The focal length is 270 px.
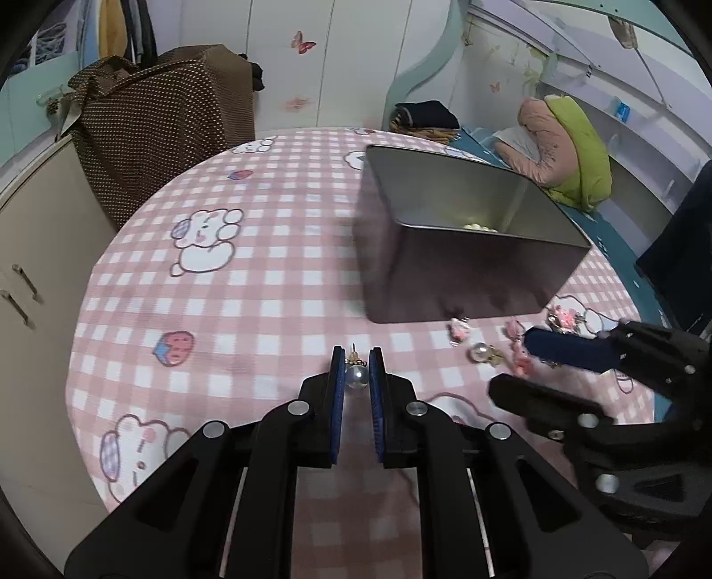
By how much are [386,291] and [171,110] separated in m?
0.718

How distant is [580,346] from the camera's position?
0.103 m

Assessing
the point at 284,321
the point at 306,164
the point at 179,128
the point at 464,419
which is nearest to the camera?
the point at 464,419

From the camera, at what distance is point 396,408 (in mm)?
82

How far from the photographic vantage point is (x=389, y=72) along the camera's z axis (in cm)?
112.7

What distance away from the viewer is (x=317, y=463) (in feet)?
0.216

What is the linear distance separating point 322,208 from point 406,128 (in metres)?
1.244

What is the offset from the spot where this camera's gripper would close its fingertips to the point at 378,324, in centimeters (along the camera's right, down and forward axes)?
(1.3, -1.4, 2.4)

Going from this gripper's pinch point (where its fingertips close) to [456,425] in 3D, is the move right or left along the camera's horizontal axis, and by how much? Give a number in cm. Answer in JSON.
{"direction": "right", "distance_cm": 3.0}

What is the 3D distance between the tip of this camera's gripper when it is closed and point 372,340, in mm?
19

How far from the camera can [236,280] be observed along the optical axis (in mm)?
162

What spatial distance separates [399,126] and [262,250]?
4.406ft

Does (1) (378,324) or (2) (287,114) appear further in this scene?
(2) (287,114)

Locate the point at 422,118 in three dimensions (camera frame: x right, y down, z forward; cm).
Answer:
(32.6, -84.0, 114.7)

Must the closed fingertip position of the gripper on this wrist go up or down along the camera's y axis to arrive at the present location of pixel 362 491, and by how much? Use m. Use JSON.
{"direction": "down", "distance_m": 0.053}

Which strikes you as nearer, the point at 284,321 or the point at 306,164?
the point at 284,321

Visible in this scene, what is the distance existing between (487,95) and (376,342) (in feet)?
6.227

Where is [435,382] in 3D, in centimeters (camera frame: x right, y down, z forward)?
(4.2, 5.0, 13.4)

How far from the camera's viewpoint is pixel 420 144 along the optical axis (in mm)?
375

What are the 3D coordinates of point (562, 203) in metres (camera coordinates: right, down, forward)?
(1.058, -0.428, 1.064)

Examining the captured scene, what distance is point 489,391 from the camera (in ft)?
0.341

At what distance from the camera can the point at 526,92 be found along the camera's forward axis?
1276 mm

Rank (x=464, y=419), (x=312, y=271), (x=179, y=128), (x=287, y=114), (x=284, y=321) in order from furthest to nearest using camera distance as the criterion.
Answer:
(x=287, y=114) > (x=179, y=128) > (x=312, y=271) > (x=284, y=321) > (x=464, y=419)

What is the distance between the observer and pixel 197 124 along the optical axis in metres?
0.507

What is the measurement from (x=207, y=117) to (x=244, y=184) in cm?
49.1

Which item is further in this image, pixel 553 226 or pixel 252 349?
pixel 553 226

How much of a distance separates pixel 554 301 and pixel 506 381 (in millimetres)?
139
